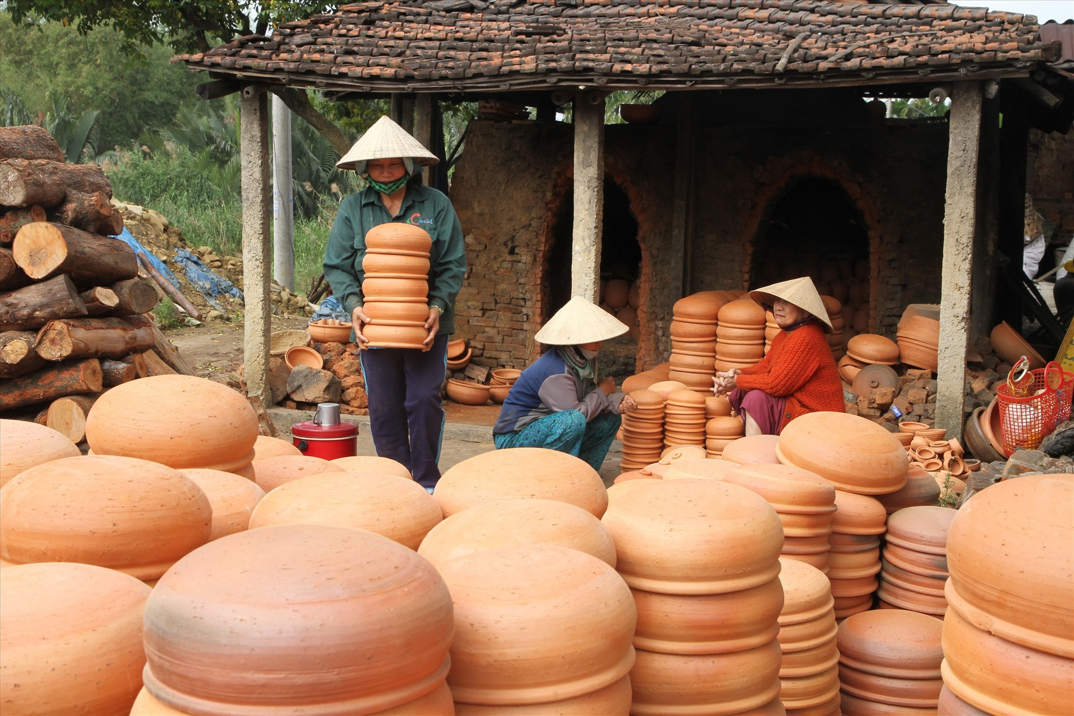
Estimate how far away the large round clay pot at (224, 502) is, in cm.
291.0
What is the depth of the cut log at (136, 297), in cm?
666.0
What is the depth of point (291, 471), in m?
3.650
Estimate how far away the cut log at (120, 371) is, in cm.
639.1
